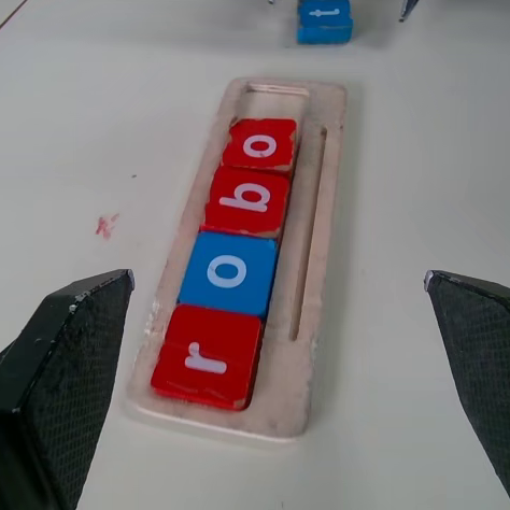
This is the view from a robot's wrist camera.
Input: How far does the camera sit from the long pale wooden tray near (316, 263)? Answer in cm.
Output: around 15.9 centimetres
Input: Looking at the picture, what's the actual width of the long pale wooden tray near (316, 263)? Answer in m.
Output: around 0.060 metres
